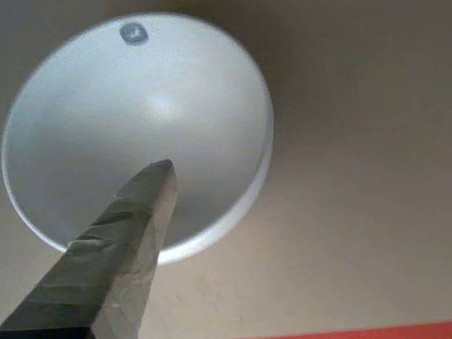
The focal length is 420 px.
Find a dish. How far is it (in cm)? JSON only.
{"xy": [128, 108], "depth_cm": 21.7}
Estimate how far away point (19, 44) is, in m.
0.267
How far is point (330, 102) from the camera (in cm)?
24.0
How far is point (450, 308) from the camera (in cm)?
20.0
